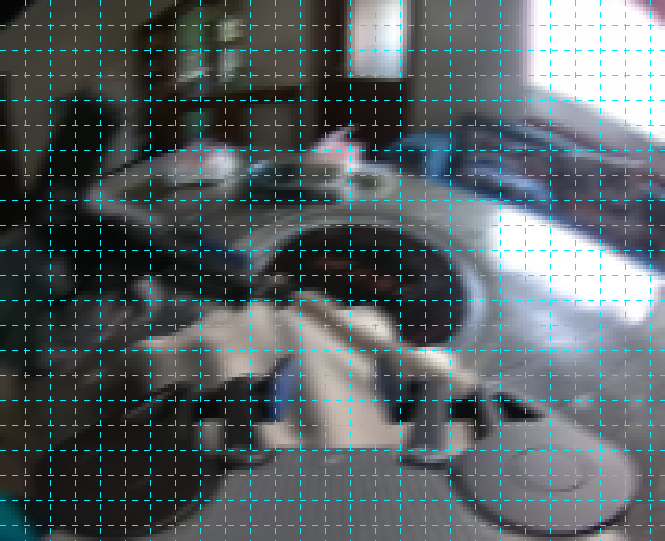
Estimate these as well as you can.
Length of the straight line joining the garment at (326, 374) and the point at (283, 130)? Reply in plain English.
The distance separating the garment at (326, 374) and the point at (283, 130) is roughly 2.77 m.
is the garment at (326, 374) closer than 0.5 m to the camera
Yes
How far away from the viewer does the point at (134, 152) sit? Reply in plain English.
From the lens, the point at (134, 152) is about 3.34 m away.
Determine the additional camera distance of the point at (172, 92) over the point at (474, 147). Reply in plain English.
The depth of the point at (172, 92) exceeds that of the point at (474, 147) by 1.66 m.
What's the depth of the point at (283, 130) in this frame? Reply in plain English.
Seen from the camera, the point at (283, 130) lies at a depth of 2.51 m.
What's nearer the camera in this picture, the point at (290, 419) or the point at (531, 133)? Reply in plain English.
Looking at the point at (290, 419) and the point at (531, 133), what sits nearer the lens is the point at (290, 419).
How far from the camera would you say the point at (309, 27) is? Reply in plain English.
From the lens, the point at (309, 27) is about 1.85 m away.
